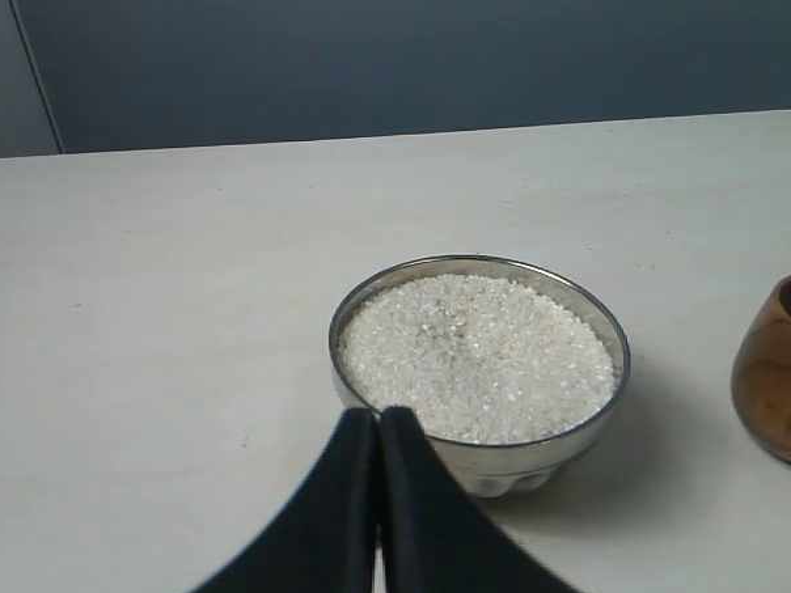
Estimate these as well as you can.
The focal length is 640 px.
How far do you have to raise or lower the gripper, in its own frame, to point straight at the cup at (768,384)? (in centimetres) 7.3 cm down
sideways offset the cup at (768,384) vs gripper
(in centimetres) 17.8 cm right
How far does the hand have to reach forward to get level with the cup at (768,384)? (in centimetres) 15.8 cm
